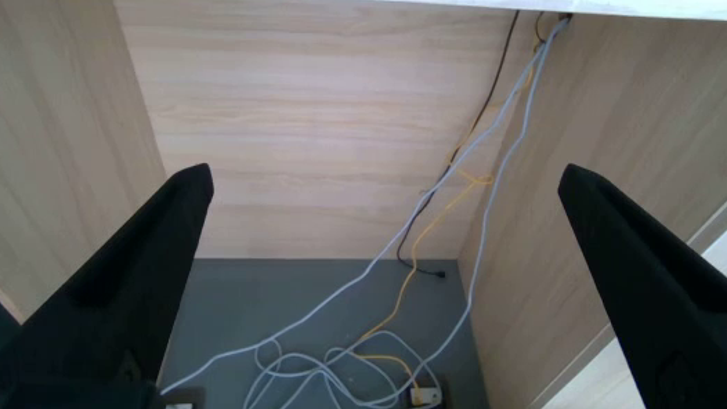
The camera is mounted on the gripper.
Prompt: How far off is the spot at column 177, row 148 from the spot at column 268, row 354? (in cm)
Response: around 51.6 cm

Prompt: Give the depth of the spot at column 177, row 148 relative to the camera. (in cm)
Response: around 97.0 cm

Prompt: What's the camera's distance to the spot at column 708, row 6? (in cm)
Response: around 28.4 cm

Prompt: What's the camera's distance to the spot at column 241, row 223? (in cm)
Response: around 114.8 cm

